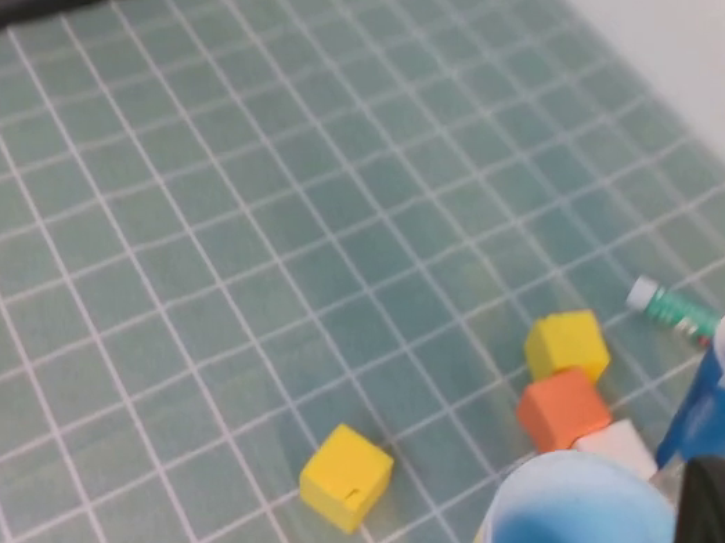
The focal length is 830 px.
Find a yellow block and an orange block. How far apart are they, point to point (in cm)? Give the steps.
Yellow block: pixel (345, 478), depth ≈ 41.5 cm
Orange block: pixel (559, 409), depth ≈ 44.5 cm
Offset across the image ≈ 11.6 cm
Depth offset = 44.5 − 41.5 = 3.0 cm
Distance = √(offset across the image² + depth offset²) = √(11.6² + 3.0²) = 12.0 cm
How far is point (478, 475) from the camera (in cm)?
45.0
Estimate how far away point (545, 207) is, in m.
0.559
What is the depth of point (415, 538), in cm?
42.9
